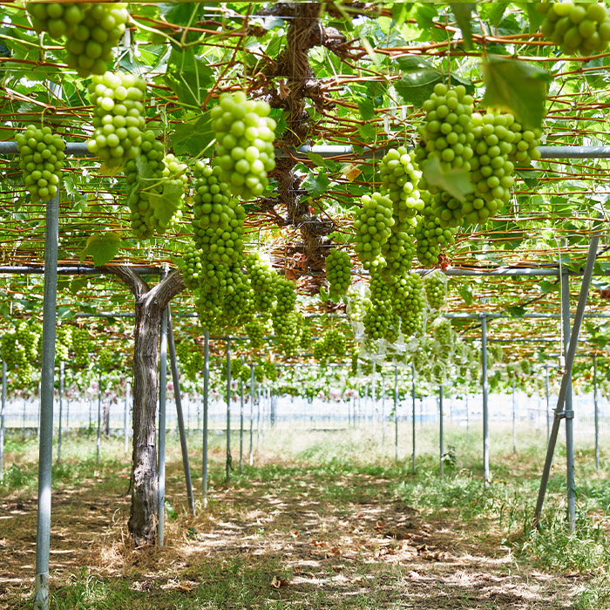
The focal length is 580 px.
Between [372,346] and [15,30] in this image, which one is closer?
[15,30]

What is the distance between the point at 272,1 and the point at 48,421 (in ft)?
7.11

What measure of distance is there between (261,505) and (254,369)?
633 centimetres

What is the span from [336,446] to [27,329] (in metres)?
11.6

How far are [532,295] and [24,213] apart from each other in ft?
19.5

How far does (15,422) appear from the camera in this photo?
31.3m

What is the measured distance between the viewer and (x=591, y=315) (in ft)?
25.5

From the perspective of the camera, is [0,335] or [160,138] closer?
[160,138]

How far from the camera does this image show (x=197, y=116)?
1.83m

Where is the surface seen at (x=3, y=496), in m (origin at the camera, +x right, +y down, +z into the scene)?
(-4.76, 3.02, 9.16)

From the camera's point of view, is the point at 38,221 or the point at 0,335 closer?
the point at 38,221

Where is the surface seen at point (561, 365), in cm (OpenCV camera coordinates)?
(205, 48, 463)

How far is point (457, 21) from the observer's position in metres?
1.20

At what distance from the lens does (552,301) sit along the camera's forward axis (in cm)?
752

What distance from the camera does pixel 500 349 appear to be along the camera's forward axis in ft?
36.6

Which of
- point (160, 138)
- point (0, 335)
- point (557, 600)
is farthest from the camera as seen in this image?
point (0, 335)

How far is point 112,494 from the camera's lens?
31.3 feet

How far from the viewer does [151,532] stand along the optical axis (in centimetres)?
527

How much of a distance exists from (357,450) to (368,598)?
12118mm

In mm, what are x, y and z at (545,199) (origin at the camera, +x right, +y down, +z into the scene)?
(1743, -760, 4199)

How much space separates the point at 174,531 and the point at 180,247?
2.96 meters

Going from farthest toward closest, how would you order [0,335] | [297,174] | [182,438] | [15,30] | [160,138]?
1. [0,335]
2. [182,438]
3. [297,174]
4. [160,138]
5. [15,30]

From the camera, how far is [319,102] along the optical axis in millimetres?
2406
